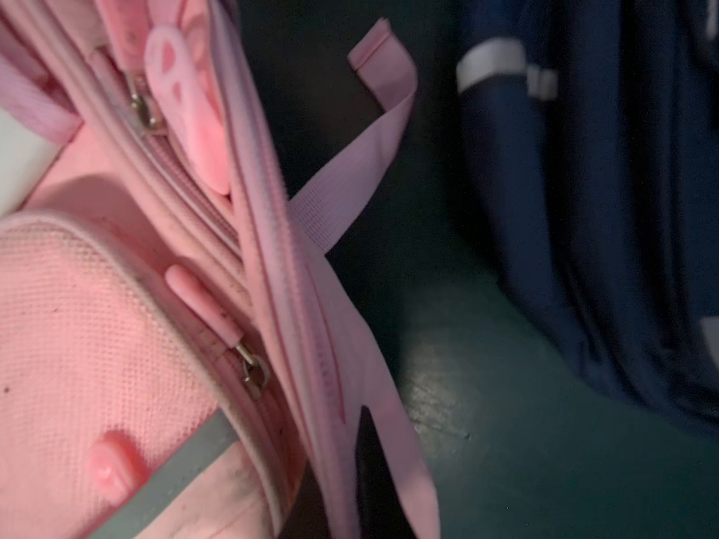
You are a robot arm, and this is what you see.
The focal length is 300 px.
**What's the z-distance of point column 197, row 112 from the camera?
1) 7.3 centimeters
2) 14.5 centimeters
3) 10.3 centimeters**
1)

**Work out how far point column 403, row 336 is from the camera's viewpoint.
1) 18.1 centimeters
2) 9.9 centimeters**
1)

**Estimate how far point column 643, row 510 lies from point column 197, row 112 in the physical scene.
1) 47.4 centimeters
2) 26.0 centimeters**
2)

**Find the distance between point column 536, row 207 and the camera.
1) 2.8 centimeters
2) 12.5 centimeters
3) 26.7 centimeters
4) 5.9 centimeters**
2)

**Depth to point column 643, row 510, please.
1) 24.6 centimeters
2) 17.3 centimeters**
2)

